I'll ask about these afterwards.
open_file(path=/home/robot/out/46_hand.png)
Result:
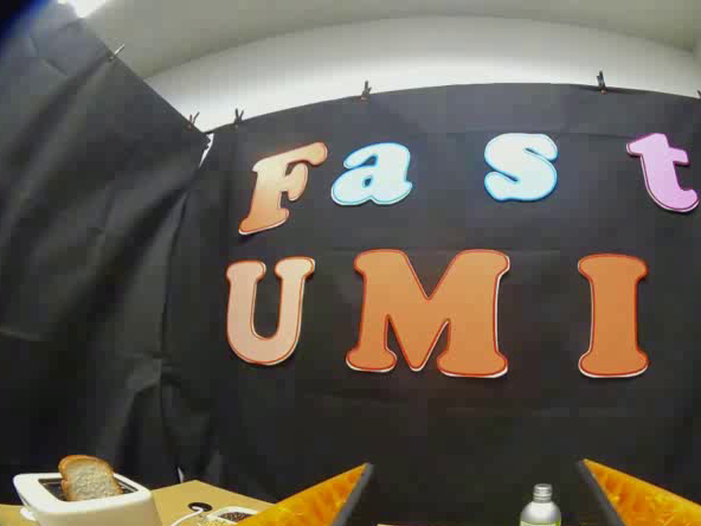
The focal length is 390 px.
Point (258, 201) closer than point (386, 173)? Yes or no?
No.
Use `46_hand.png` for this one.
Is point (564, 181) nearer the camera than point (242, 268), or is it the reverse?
Point (564, 181).
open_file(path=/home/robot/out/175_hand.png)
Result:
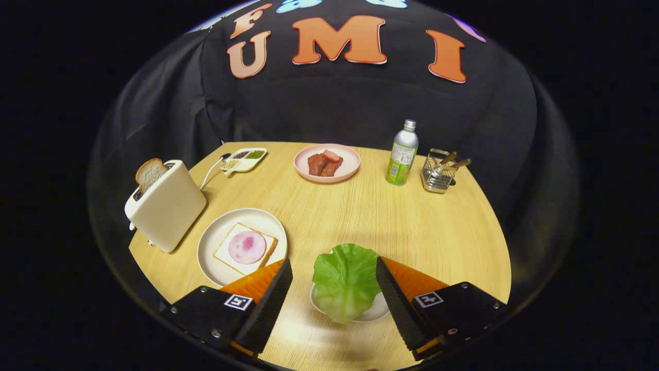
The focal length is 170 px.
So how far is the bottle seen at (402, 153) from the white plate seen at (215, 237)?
About 47.0 cm.
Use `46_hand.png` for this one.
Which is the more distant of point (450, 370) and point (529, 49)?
Point (529, 49).
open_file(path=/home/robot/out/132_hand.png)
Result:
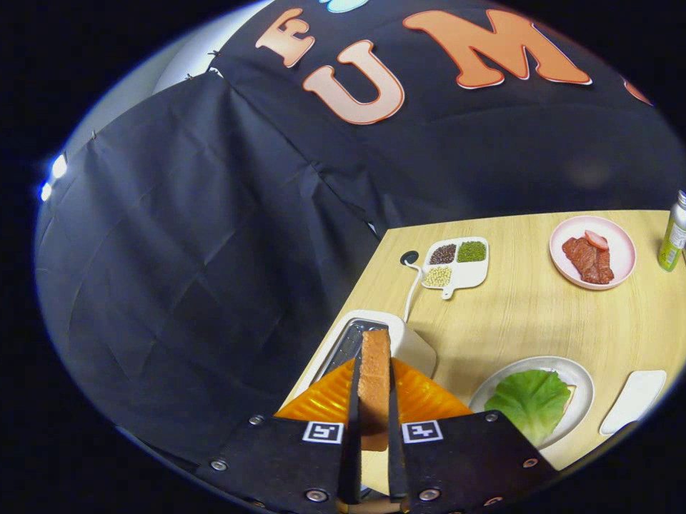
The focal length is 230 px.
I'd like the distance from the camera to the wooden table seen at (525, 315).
About 30.5 cm.
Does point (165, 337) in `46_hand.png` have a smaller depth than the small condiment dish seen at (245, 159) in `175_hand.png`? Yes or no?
No.
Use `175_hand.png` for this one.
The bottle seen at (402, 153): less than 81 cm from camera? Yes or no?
Yes.
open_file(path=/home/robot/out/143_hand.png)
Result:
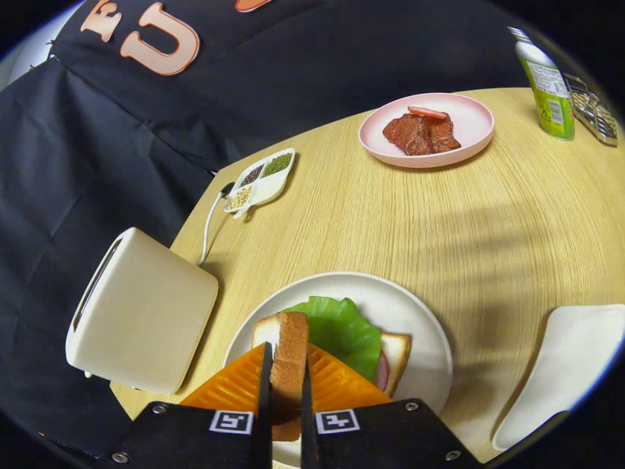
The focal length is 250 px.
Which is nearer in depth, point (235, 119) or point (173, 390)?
Point (173, 390).
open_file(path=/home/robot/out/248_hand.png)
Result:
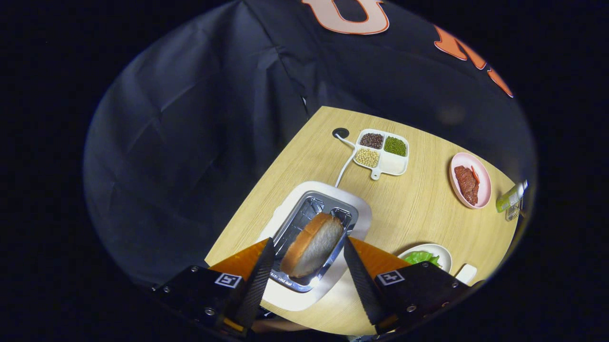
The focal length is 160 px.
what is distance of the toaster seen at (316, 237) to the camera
About 13.3 cm.
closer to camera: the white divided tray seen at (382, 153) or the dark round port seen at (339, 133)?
The white divided tray.
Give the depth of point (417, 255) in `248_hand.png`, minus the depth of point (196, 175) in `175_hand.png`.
-28.2 cm.
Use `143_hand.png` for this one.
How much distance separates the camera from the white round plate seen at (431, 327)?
About 14.3 cm.
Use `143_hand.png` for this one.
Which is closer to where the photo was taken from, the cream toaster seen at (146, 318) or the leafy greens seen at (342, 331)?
The leafy greens.
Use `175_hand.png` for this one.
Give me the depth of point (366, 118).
About 59.1 cm.
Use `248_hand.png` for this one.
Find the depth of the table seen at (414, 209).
About 31.3 cm.
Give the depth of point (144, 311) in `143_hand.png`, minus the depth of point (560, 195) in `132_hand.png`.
-17.7 cm.
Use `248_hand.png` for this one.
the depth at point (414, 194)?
About 33.0 cm.
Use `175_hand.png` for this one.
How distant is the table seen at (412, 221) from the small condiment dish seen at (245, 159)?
About 57.7 cm.
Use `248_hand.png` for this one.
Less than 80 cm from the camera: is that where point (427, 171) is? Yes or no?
Yes.
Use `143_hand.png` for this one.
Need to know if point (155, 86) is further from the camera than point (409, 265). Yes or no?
Yes.
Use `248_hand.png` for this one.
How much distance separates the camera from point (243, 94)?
About 61.6 cm.
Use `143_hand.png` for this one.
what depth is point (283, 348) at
About 11.3 cm.
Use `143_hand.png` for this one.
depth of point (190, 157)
About 88.4 cm.
